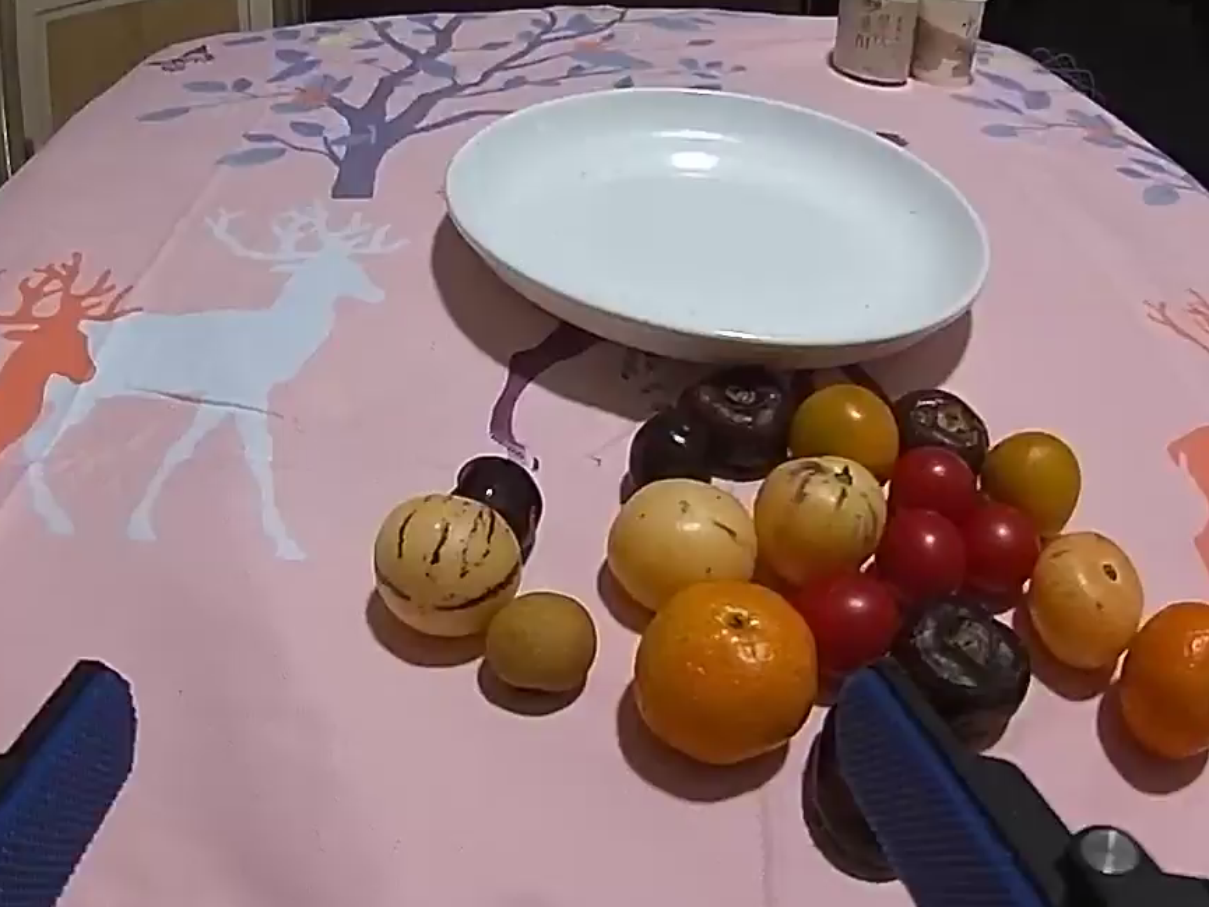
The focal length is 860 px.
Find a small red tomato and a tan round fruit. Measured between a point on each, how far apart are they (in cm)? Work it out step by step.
Small red tomato: pixel (934, 478), depth: about 24.9 cm
Tan round fruit: pixel (678, 535), depth: about 23.2 cm
Offset in the image plane: about 9.2 cm
Depth offset = 24.9 - 23.2 = 1.7 cm
Straight-line distance = sqrt(offset in the image plane^2 + depth offset^2) = sqrt(9.2^2 + 1.7^2) = 9.4 cm
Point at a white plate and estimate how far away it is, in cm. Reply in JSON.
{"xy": [702, 227], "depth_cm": 40.6}
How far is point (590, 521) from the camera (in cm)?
27.7
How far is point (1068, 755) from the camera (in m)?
0.194
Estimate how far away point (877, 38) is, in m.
0.579
